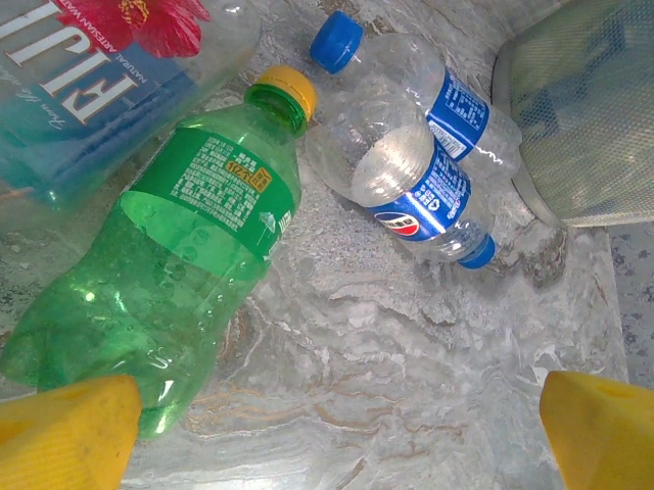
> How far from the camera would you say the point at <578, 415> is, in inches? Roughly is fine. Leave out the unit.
3
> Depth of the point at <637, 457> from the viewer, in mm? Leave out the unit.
64
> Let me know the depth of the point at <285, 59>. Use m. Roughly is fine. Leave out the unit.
0.24
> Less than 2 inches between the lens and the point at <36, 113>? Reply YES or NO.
NO
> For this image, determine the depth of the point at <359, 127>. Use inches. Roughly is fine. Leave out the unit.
8
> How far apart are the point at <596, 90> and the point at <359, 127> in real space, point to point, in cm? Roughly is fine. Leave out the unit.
23
